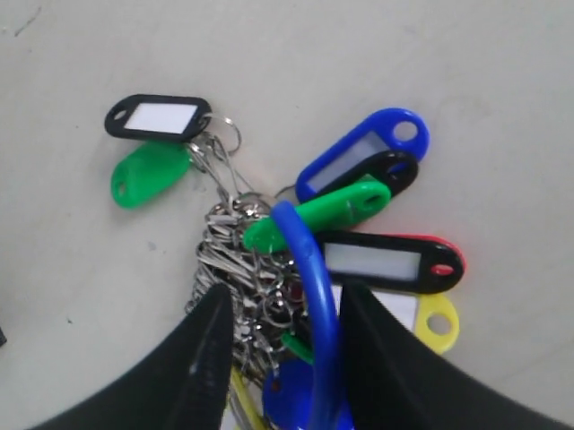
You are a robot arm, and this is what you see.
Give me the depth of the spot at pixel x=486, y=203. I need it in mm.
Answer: About 134 mm
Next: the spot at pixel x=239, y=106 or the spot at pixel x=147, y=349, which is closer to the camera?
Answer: The spot at pixel x=239, y=106
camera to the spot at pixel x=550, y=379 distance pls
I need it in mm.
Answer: About 135 mm
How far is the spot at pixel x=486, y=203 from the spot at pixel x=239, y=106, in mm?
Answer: About 92 mm
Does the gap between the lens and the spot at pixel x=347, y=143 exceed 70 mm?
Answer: Yes
